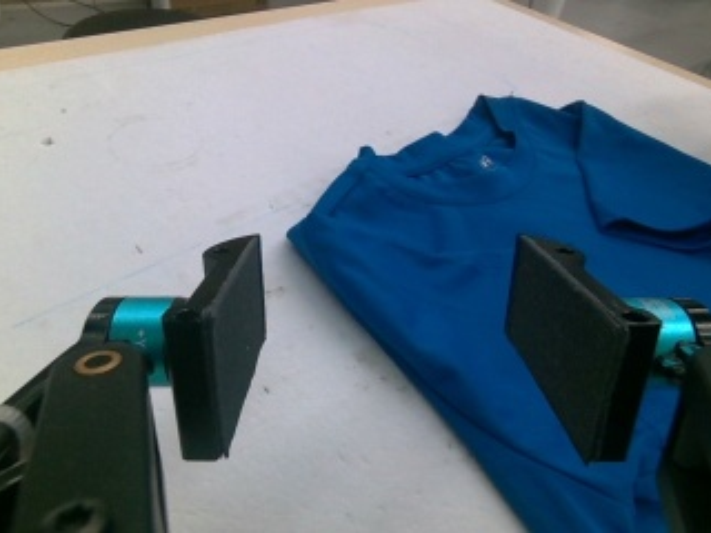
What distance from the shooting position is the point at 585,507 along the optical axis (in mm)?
153

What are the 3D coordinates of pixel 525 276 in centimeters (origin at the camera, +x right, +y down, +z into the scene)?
(3.6, 0.2, 10.2)

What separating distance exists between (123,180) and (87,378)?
20.0cm

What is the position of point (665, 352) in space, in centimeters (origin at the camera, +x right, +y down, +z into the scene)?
(5.0, 1.4, 7.9)

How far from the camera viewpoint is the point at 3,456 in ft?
0.199

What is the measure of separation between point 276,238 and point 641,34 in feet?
11.345

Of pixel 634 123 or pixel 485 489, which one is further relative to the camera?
pixel 634 123

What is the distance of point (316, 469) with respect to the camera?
15.2 cm

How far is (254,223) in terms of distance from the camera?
0.230 metres

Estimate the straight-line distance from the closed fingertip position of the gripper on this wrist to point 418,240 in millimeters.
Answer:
126

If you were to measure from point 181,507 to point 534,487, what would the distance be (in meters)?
0.109

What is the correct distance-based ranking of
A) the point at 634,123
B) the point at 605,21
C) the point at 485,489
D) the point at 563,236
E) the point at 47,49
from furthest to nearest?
the point at 605,21 → the point at 634,123 → the point at 47,49 → the point at 563,236 → the point at 485,489

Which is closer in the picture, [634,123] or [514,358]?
[514,358]

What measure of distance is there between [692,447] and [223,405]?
0.070 metres

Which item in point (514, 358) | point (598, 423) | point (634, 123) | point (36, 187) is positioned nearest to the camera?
point (598, 423)

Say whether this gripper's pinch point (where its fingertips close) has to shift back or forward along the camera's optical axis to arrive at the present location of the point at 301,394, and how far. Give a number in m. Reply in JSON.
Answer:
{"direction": "forward", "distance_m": 0.059}

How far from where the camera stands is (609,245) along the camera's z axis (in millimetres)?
256

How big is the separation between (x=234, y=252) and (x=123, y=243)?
136mm

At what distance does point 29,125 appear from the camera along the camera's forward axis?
0.260 metres

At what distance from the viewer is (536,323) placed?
97mm

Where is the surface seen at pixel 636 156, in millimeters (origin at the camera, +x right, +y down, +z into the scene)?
(187, -73, 323)

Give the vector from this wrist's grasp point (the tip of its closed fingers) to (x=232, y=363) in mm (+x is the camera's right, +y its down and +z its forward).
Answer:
(-29, 15, -29)

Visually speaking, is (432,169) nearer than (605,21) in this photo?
Yes

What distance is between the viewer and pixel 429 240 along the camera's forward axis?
237 millimetres

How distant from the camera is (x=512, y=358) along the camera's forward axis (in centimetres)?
19.3

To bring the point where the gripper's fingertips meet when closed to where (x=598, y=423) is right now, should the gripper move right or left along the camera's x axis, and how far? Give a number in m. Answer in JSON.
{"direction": "right", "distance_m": 0.031}

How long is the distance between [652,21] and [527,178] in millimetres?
3712
